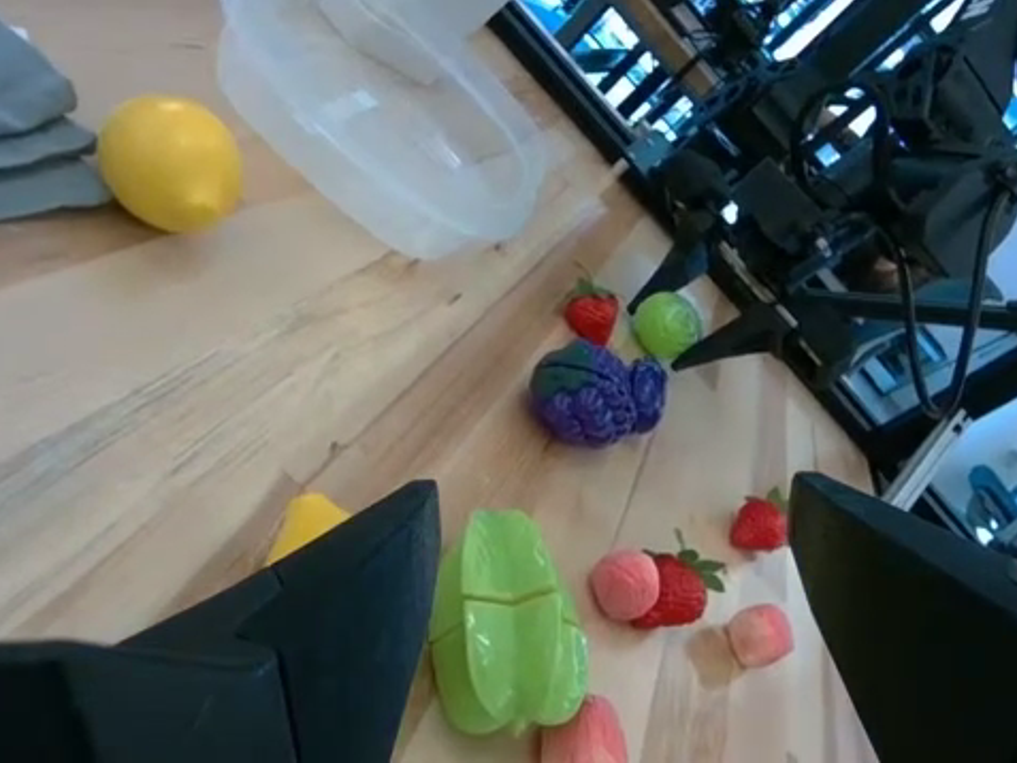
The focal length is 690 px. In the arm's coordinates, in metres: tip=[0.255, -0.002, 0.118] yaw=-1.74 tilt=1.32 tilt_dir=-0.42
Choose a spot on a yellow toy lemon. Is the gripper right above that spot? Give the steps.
Yellow toy lemon: pixel (169, 158)
Where the gripper would land: (221, 751)
Offset right in the picture: about -0.095 m
Offset up in the picture: about 0.145 m
Picture right, in the arm's axes = (cos(yaw), sin(yaw)) = (cos(-1.74), sin(-1.74)) = (-0.168, -0.986)
Picture up, in the arm's axes = (-sin(yaw), cos(yaw)) = (0.986, -0.168)
Move = offset right * picture right + offset up * picture up = -0.095 * (-0.168, -0.986) + 0.145 * (0.986, -0.168) = (0.159, 0.069) m
Target = tip + move = (0.255, -0.002) + (0.159, 0.069) = (0.414, 0.067) m
Distance to move = sqrt(0.159^2 + 0.069^2) = 0.173 m
Lined up (within 0.02 m)? 0.173 >= 0.02, so no
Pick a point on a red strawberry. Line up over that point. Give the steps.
Red strawberry: pixel (691, 578)
Where the gripper would land: (221, 751)
Offset right in the picture: about 0.167 m
Offset up in the picture: about 0.113 m
Picture right, in the arm's axes = (cos(yaw), sin(yaw)) = (cos(-1.74), sin(-1.74)) = (-0.168, -0.986)
Picture up, in the arm's axes = (-sin(yaw), cos(yaw)) = (0.986, -0.168)
Move = offset right * picture right + offset up * picture up = 0.167 * (-0.168, -0.986) + 0.113 * (0.986, -0.168) = (0.083, -0.184) m
Target = tip + move = (0.255, -0.002) + (0.083, -0.184) = (0.338, -0.186) m
Distance to move = sqrt(0.083^2 + (-0.184)^2) = 0.202 m
Lined up before moving (within 0.02 m)? 0.202 >= 0.02, so no
